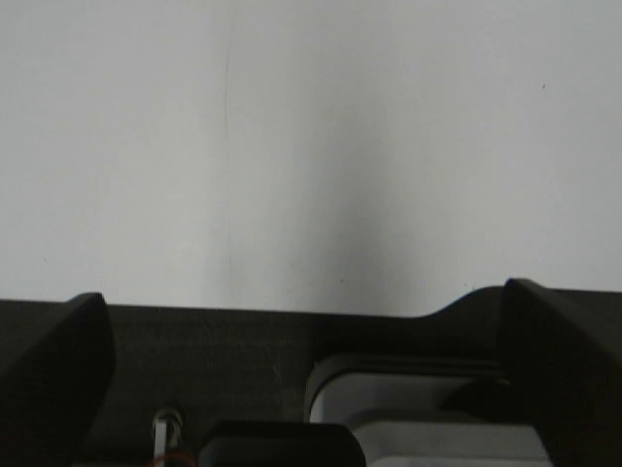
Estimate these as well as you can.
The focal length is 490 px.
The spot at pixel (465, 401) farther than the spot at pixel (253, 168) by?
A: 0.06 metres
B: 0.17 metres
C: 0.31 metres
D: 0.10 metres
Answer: C
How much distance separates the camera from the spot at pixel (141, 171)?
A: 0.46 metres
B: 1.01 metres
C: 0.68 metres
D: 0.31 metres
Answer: D
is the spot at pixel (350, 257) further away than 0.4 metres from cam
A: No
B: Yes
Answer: A
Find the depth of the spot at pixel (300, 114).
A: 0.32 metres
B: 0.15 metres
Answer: A
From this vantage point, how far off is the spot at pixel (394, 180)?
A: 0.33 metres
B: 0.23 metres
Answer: A
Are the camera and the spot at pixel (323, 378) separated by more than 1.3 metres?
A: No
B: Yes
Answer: A
